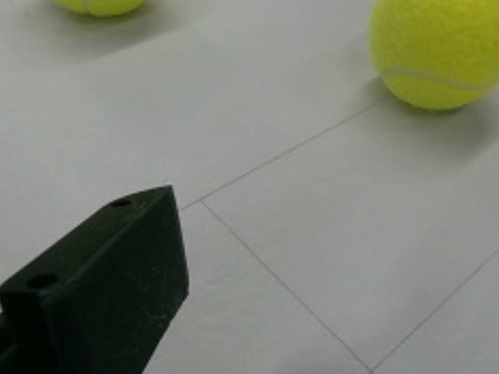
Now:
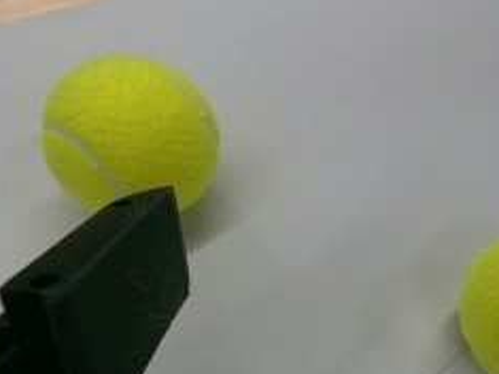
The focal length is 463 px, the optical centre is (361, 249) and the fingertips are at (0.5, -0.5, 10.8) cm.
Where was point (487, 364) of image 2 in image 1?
[395, 85]
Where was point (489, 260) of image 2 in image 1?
out of view
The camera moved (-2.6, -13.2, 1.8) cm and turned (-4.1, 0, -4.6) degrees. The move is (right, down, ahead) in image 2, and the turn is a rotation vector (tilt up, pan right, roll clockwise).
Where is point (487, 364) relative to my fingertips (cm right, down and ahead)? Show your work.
In image 1: (395, 85)
Lens distortion: small
Without the rotation = (395, 85) rotated by (4.1, 0, 4.6) degrees = (411, 50)
Disparity in y = 50 - 364 = -314 px
Pixels from centre = 50 - 249 = -199 px
Depth = (focal length * move down - pixels from centre * move ahead) / disparity = (463 * (-13.2) - (-199) * 1.8) / (-314) = (-6111.6 - (-358.2)) / (-314) = -5753.4 / (-314) = 18.3 cm
Right of the camera = (x - centre x) * depth / focal length = (487 - 361) * 18.3 / 463 = 5.0 cm
Down from the camera = (y - centre y) * depth / focal length = (364 - 249) * 18.3 / 463 = 4.5 cm
Offset = (right, down, depth) - fingertips = (5.0, 4.5, 18.3) - (0.5, -0.5, 10.8) = (4.5, 5.0, 7.5) cm
Between the fingers? no
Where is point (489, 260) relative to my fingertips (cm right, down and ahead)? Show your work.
In image 1: out of view, so can't triangulate
Depth ≈ 16.8 cm
Right of the camera = (x - centre x) * depth / focal length = (489 - 361) * 16.8 / 463 = 4.6 cm
Down from the camera = (y - centre y) * depth / focal length = (260 - 249) * 16.8 / 463 = 0.4 cm
Offset = (right, down, depth) - fingertips = (4.6, 0.4, 16.8) - (0.5, -0.5, 10.8) = (4.1, 0.9, 6.0) cm
Between the fingers? no
